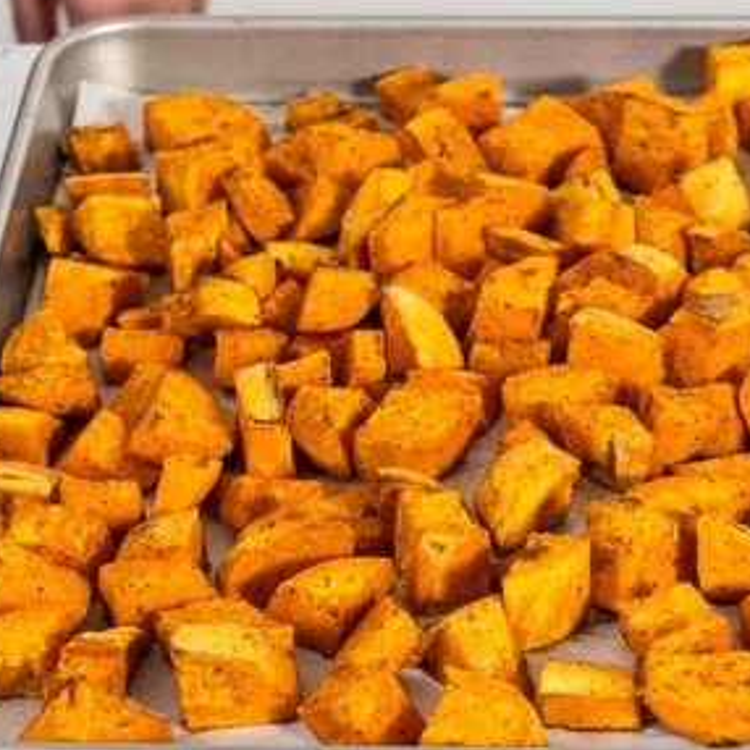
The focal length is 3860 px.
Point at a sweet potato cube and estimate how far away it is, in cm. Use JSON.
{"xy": [95, 719], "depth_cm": 110.0}
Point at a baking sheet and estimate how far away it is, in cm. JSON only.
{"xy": [604, 641], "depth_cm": 116.8}
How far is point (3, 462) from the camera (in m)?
1.218
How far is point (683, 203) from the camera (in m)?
1.340
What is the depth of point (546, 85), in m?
1.443
